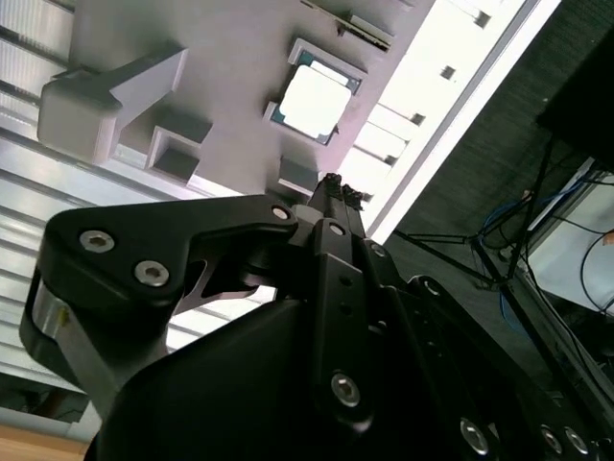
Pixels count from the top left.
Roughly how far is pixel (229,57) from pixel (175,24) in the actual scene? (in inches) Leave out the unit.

1.6

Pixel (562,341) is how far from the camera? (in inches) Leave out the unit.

41.7

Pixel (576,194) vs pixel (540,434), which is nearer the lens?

pixel (540,434)

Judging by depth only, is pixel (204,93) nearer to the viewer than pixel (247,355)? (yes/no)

No.

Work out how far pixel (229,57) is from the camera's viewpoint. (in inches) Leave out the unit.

10.8

